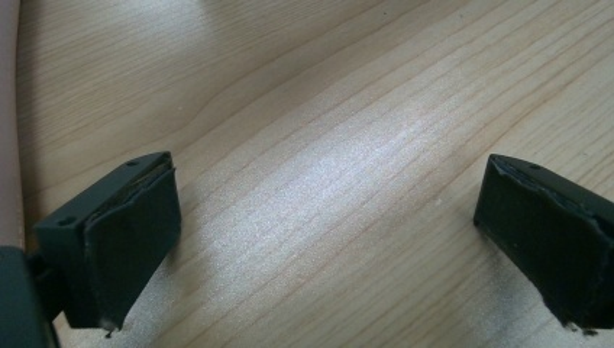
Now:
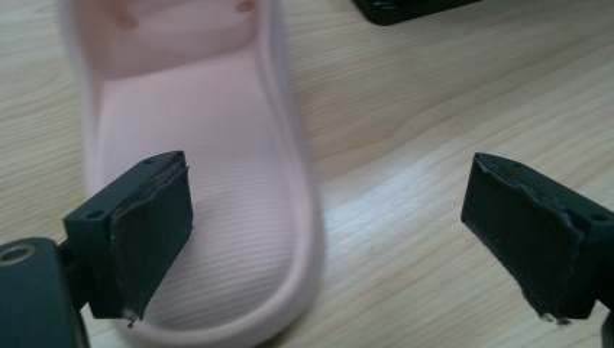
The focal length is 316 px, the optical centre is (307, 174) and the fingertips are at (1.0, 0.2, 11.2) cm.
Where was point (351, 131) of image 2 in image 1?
[123, 127]
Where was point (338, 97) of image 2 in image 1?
[111, 78]
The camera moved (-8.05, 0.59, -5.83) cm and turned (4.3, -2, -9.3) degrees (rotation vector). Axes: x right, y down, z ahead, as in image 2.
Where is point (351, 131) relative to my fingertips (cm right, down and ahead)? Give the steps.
In image 1: (123, 127)
Lens distortion: small
Without the rotation = (123, 127) rotated by (-4.3, 2, 9.3) degrees = (147, 124)
Parallax in x = 147 - 351 = -204 px
Pixels from centre = 147 - 307 = -160 px
Depth = (focal length × move right - pixels from centre × move ahead) / parallax = (316 × (-8.05) - (-160) × (-5.83)) / (-204) = (-2543.8 - 932.8) / (-204) = -3476.6 / (-204) = 17.0 cm
Right of the camera = (x - centre x) × depth / focal length = (351 - 307) × 17.0 / 316 = 2.4 cm
Down from the camera = (y - centre y) × depth / focal length = (131 - 174) × 17.0 / 316 = -2.3 cm
From the fingertips = (right, down, depth) - fingertips = (2.4, -2.3, 17.0) - (1.0, 0.2, 11.2) = (1.4, -2.5, 5.8) cm
Between the fingers? no
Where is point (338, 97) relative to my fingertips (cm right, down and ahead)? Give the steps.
In image 1: (111, 78)
Lens distortion: small
Without the rotation = (111, 78) rotated by (-4.3, 2, 9.3) degrees = (145, 77)
Parallax in x = 145 - 338 = -193 px
Pixels from centre = 145 - 307 = -162 px
Depth = (focal length × move right - pixels from centre × move ahead) / parallax = (316 × (-8.05) - (-162) × (-5.83)) / (-193) = (-2543.8 - 944.46) / (-193) = -3488.26 / (-193) = 18.1 cm
Right of the camera = (x - centre x) × depth / focal length = (338 - 307) × 18.1 / 316 = 1.8 cm
Down from the camera = (y - centre y) × depth / focal length = (97 - 174) × 18.1 / 316 = -4.4 cm
From the fingertips = (right, down, depth) - fingertips = (1.8, -4.4, 18.1) - (1.0, 0.2, 11.2) = (0.8, -4.6, 6.9) cm
Between the fingers? no
